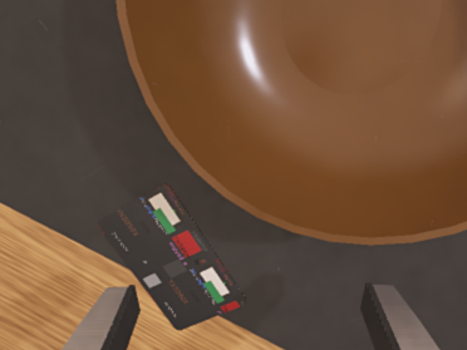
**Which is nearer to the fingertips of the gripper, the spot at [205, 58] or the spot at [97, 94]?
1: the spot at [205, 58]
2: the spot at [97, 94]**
1

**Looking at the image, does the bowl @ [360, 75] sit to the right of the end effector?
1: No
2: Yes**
2

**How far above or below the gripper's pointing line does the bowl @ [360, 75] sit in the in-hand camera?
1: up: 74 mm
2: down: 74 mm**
1

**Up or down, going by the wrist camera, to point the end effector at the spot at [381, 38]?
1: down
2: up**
2

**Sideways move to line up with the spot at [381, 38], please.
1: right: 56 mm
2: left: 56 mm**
1

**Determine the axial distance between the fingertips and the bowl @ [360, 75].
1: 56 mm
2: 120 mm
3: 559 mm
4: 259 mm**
1

